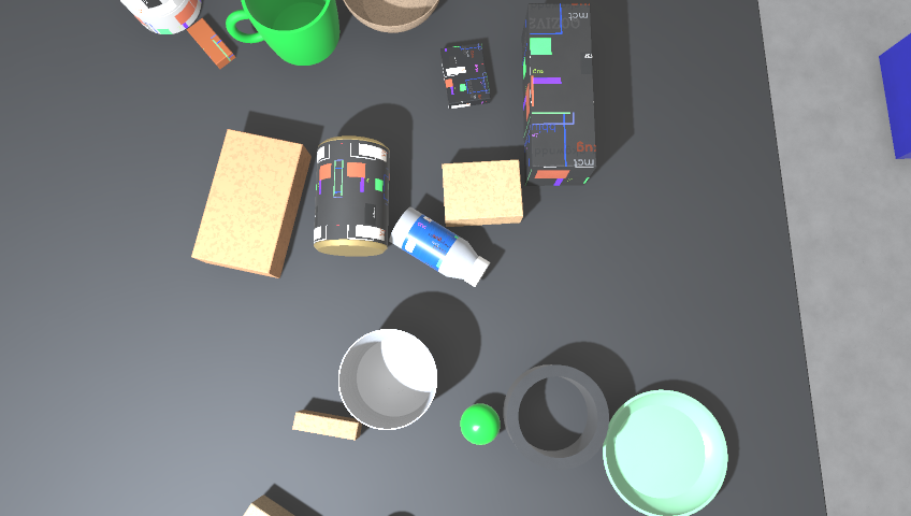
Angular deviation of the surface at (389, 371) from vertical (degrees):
90 degrees
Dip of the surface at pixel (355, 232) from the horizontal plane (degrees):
15 degrees
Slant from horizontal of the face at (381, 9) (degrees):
0 degrees
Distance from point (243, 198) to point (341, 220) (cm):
11.5 cm
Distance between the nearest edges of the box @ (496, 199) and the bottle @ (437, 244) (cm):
0.5 cm
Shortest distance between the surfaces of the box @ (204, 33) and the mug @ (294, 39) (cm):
1.9 cm
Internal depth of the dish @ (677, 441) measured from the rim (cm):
1.6 cm
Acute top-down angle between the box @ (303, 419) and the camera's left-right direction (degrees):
10 degrees
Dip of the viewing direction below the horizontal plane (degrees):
81 degrees
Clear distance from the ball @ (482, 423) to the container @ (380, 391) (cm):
3.6 cm
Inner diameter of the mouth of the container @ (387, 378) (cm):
9.0 cm
